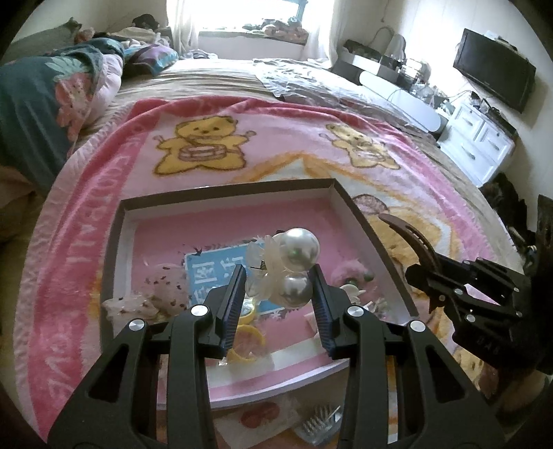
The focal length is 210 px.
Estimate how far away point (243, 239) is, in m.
0.250
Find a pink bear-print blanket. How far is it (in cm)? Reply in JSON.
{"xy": [113, 193], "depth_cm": 25.9}
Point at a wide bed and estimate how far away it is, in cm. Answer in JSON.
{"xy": [207, 77], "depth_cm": 74.0}
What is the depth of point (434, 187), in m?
0.447
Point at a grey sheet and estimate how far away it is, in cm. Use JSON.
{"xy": [311, 83], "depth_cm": 86.2}
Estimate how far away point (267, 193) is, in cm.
28.5
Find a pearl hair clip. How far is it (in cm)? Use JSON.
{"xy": [294, 266], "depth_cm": 10.5}
